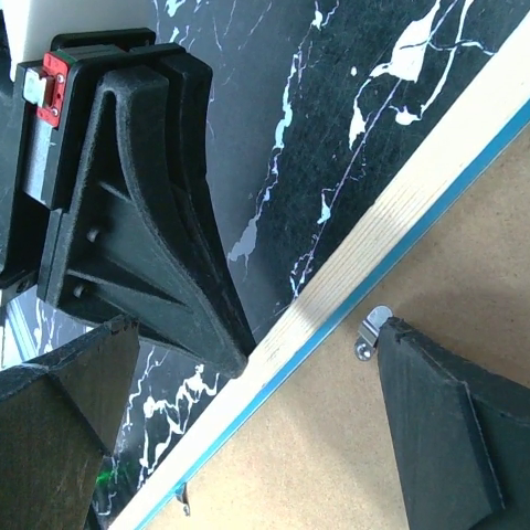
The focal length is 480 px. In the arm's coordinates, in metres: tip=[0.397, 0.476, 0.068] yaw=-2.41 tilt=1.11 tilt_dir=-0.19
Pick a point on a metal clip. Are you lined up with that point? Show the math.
Metal clip: pixel (367, 331)
Going straight down, the gripper lands at: (332, 314)
Gap right in the image: about 0.013 m
Gap up in the image: about -0.005 m
Image right, in the arm's axes = (cos(yaw), sin(yaw)) = (cos(-2.41), sin(-2.41)) = (-0.744, -0.668)
Image up, in the arm's axes = (-sin(yaw), cos(yaw)) = (0.668, -0.744)
Move = gap right * image right + gap up * image up = 0.013 * (-0.744, -0.668) + (-0.005) * (0.668, -0.744) = (-0.013, -0.005) m
Goal = tip + move = (0.397, 0.476) + (-0.013, -0.005) = (0.384, 0.471) m
Distance to move = sqrt((-0.013)^2 + (-0.005)^2) = 0.014 m
Lined up (within 0.02 m)? 0.014 < 0.02, so yes
